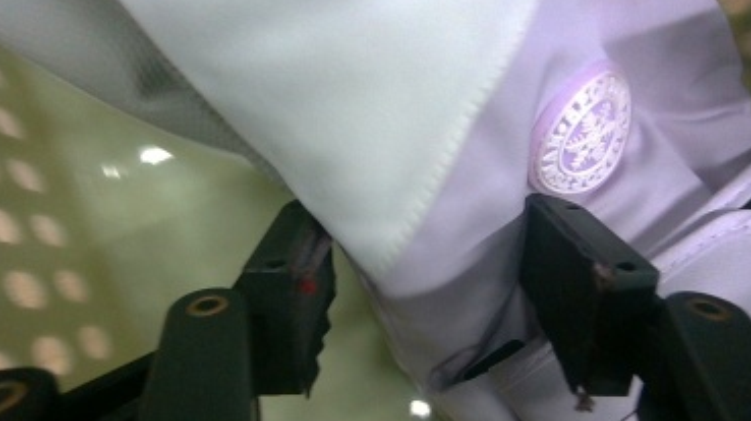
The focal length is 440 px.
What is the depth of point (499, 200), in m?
0.078
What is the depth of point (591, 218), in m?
0.079
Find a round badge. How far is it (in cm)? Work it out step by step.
Location: (581, 129)
Endpoints: (576, 193), (587, 71)
Span in pixels = √((587 - 576)² + (193 - 71)²) = 122 px
Physical span ≈ 2.3 cm
Distance = focal length · physical span / span in pixels = 440 · 2.3 / 122 = 8.3 cm
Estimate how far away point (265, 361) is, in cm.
6.7
